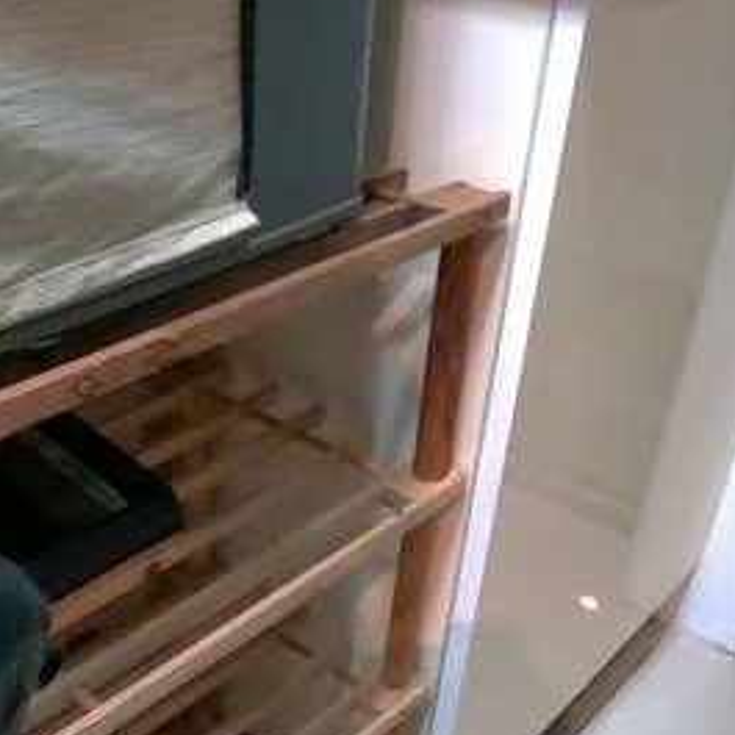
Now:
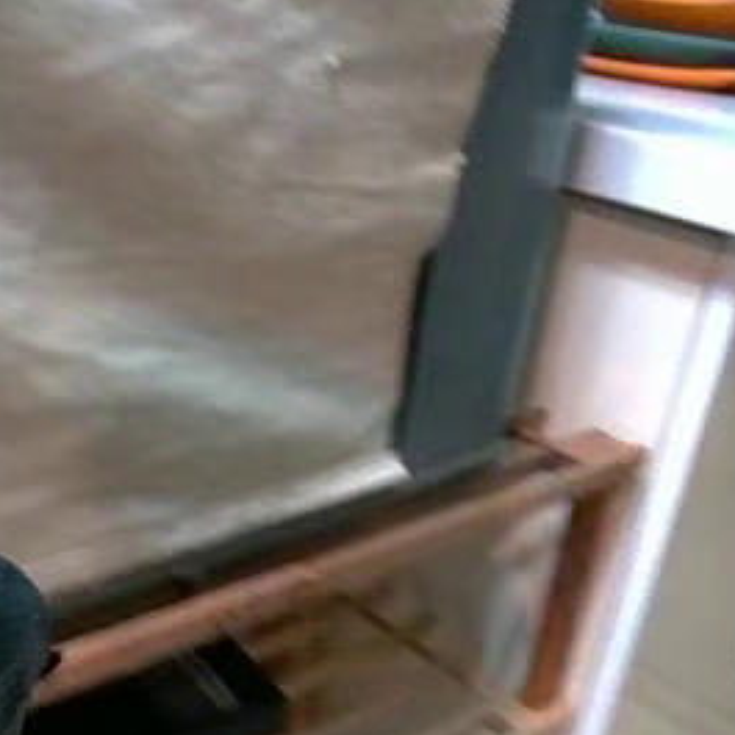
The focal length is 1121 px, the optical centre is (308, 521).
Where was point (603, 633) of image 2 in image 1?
[487, 396]
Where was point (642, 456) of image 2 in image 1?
[505, 200]
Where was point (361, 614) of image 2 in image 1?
[248, 414]
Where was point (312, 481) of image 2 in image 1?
[159, 235]
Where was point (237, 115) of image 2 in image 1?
out of view
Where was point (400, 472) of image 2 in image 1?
[253, 224]
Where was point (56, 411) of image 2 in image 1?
out of view
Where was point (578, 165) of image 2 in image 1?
out of view
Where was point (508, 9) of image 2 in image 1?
out of view
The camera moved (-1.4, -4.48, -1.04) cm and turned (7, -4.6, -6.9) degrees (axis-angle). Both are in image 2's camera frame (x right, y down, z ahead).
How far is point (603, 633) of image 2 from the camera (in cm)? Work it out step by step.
Match in image 1: (487, 396)
Lens distortion: small
Corrected for the turn = (487, 396) rotated by (-7, 4.6, 6.9) degrees = (585, 560)
Shift in y = 560 - 633 = -73 px
Pixels from centre = 560 - 521 = 39 px
Depth = (focal length * move down - pixels from centre * move ahead) / shift = (1121 * (-4.48) - 39 * (-1.04)) / (-73) = (-5022.08 - (-40.56)) / (-73) = -4981.52 / (-73) = 68.2 cm
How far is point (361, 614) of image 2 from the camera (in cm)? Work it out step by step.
Match in image 1: (248, 414)
Lens distortion: small
Corrected for the turn = (248, 414) rotated by (-7, 4.6, 6.9) degrees = (343, 550)
Shift in y = 550 - 614 = -64 px
Pixels from centre = 550 - 521 = 29 px
Depth = (focal length * move down - pixels from centre * move ahead) / shift = (1121 * (-4.48) - 29 * (-1.04)) / (-64) = (-5022.08 - (-30.16)) / (-64) = -4991.92 / (-64) = 78.0 cm
